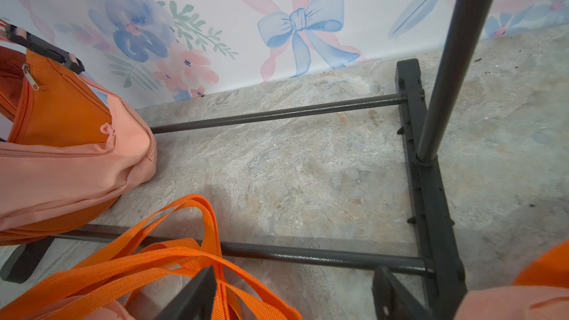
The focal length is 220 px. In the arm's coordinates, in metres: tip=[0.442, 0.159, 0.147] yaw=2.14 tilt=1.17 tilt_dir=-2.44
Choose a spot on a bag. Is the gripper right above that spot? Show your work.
Bag: at (73, 298)
Where the gripper would land: (343, 314)
Offset right in the picture ≈ -0.237 m
Offset up in the picture ≈ 0.010 m
Picture right, in the arm's axes = (cos(yaw), sin(yaw)) = (cos(2.14), sin(2.14)) = (-0.539, 0.842)
Picture up, in the arm's axes = (-sin(yaw), cos(yaw)) = (-0.842, -0.539)
Move = offset right × picture right + offset up × picture up = -0.237 × (-0.539, 0.842) + 0.010 × (-0.842, -0.539) = (0.119, -0.205) m
Target = tip + move = (0.442, 0.159) + (0.119, -0.205) = (0.561, -0.046) m
Length of the move = √(0.119² + (-0.205)²) = 0.237 m
Lined up (within 0.02 m)? 0.237 ≥ 0.02, so no
